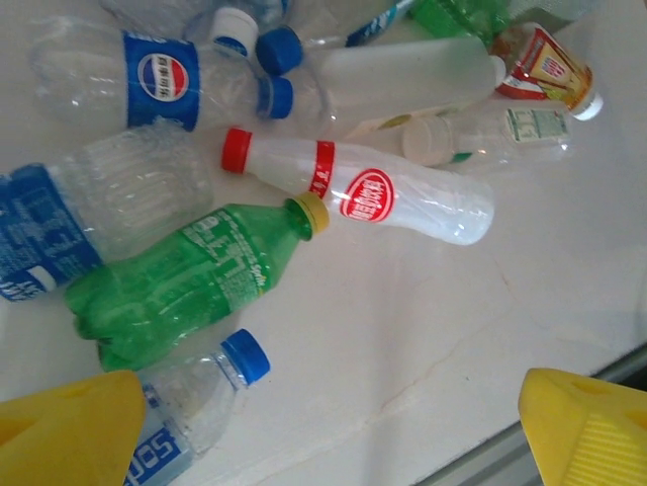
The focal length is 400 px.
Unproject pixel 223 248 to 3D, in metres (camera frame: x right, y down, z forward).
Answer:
(-0.056, 0.003, 0.221)

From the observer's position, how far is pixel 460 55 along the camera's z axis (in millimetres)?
329

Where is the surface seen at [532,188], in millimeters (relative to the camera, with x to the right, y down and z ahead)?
(217, -56, 412)

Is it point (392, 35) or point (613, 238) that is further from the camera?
point (613, 238)

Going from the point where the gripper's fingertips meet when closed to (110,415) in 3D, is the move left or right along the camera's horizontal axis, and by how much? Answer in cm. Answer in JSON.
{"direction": "left", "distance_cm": 4.6}

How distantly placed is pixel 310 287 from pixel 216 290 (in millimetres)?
96

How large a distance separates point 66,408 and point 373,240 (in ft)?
0.892

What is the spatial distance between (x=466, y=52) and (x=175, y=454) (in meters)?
0.357

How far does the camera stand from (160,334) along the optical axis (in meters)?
0.210

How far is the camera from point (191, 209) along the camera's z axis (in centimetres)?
23.4

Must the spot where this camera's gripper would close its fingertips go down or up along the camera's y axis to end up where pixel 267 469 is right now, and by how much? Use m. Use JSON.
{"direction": "down", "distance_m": 0.118}

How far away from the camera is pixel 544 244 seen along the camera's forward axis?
1.326ft

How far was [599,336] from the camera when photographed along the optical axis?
0.411 metres

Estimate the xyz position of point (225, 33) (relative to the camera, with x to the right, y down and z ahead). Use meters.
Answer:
(-0.066, -0.139, 0.264)

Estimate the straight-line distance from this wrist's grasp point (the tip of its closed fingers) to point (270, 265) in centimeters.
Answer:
14.7

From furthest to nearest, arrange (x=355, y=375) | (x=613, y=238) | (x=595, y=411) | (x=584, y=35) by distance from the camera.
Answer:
(x=584, y=35) > (x=613, y=238) > (x=355, y=375) > (x=595, y=411)

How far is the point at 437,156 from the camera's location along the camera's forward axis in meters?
0.323

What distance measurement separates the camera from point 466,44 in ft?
1.100

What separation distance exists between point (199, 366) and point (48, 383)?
90 millimetres

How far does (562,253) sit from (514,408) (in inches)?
6.63

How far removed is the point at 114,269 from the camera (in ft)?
0.698

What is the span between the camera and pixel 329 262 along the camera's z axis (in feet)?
1.016

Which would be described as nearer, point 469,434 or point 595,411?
point 595,411

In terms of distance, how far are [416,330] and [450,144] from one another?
0.507 ft

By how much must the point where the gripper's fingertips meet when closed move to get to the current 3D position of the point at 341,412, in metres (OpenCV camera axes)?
(0.011, 0.090, 0.198)

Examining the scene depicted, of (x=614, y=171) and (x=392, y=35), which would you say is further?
(x=614, y=171)

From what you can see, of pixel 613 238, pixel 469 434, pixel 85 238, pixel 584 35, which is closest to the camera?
pixel 85 238
